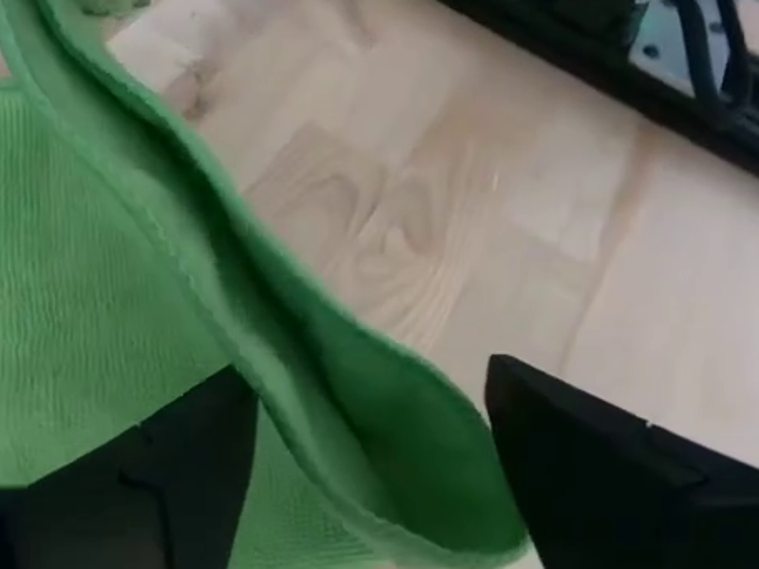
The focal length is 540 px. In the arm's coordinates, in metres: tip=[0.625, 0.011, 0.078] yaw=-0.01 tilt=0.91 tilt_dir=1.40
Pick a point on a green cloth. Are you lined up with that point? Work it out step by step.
Green cloth: pixel (37, 267)
Going straight down, the gripper lands at: (370, 378)
Gap right in the image ~ -0.095 m
Gap up in the image ~ 0.058 m
Image right, in the arm's axes = (cos(yaw), sin(yaw)) = (cos(-0.01), sin(-0.01)) = (1.000, -0.010)
Image up, in the arm's axes = (-sin(yaw), cos(yaw)) = (0.010, 1.000)
Move = gap right * image right + gap up * image up = -0.095 * (1.000, -0.010) + 0.058 * (0.010, 1.000) = (-0.094, 0.059) m
Target = tip + move = (0.625, 0.011) + (-0.094, 0.059) = (0.531, 0.070) m
Length of the move = sqrt((-0.094)**2 + 0.059**2) = 0.111 m
Lined up (within 0.02 m)? 0.111 >= 0.02, so no
